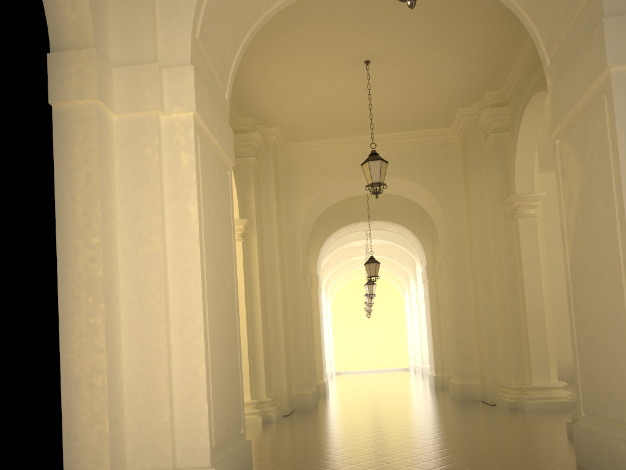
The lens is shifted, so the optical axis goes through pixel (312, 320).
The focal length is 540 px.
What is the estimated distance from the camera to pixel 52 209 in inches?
174

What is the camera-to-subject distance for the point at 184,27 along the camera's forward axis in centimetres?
488

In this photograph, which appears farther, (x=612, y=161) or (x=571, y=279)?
(x=571, y=279)

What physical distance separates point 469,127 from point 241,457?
31.8 ft

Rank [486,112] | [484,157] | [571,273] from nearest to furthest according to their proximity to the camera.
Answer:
[571,273]
[486,112]
[484,157]

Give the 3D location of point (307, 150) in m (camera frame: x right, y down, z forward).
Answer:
(-0.13, -4.21, 13.31)

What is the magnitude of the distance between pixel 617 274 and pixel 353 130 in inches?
365

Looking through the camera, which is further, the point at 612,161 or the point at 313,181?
the point at 313,181

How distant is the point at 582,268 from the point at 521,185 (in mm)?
5966

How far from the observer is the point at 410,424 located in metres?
9.50

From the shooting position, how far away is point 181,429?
4.67 m

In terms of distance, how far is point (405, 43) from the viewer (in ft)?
30.4

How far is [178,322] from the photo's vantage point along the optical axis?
4725 millimetres

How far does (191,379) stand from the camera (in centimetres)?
468

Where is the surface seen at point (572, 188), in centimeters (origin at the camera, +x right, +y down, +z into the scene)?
(264, -134, 544)

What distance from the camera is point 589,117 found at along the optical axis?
495 cm

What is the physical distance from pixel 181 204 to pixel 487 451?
15.3 feet

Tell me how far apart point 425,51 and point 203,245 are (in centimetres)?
688

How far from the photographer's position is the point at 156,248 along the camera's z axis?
4681 millimetres

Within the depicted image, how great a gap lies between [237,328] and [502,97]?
28.2 feet

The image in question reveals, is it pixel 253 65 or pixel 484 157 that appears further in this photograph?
pixel 484 157

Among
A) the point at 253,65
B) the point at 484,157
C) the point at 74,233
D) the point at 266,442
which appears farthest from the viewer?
the point at 484,157

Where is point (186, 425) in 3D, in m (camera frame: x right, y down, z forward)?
(-1.10, 0.91, 4.67)
